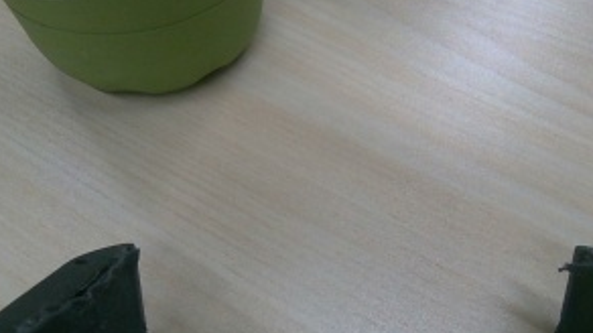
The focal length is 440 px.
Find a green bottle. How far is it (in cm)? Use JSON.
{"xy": [139, 39], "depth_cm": 10.7}
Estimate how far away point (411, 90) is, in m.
0.13
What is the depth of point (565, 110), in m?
0.13
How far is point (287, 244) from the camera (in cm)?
10.9
